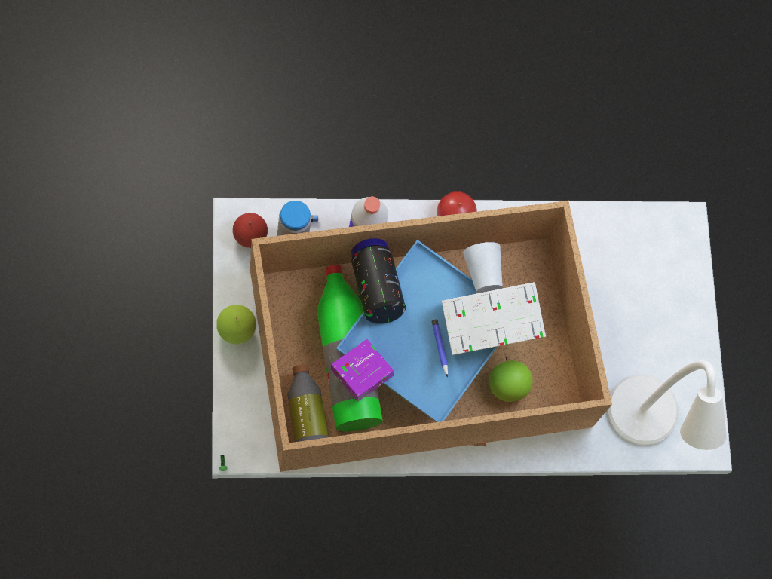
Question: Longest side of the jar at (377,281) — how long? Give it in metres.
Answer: 0.16 m

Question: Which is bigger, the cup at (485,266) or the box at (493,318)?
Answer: The box

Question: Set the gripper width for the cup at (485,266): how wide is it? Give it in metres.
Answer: 0.06 m

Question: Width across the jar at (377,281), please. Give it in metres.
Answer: 0.08 m

